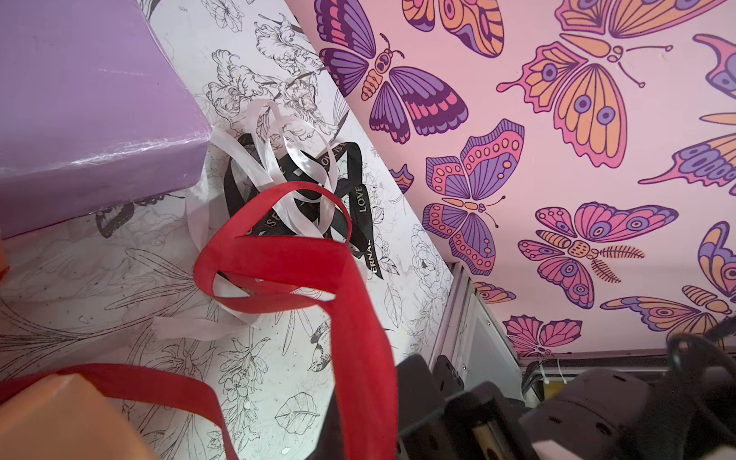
Based on this photo, what's the distance between the surface at (156,153) and the black lettered ribbon at (352,186), in inches? No need to be exact. Leave out the unit. If it isn't there, say "NOT_FOUND".
Answer:
10
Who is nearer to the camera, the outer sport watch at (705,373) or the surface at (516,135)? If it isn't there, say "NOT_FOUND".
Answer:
NOT_FOUND
Give the pixel coordinates of the lilac box. If it isn't there, say "NOT_FOUND".
Answer:
(65,99)
Range to the surface at (133,313), in inches? No need to be exact. Leave out the unit.
Answer:
8
How long would a straight line from the surface at (150,169) to the surface at (233,416) be, in inches? No need to be exact. Leave out the unit.
Answer:
8
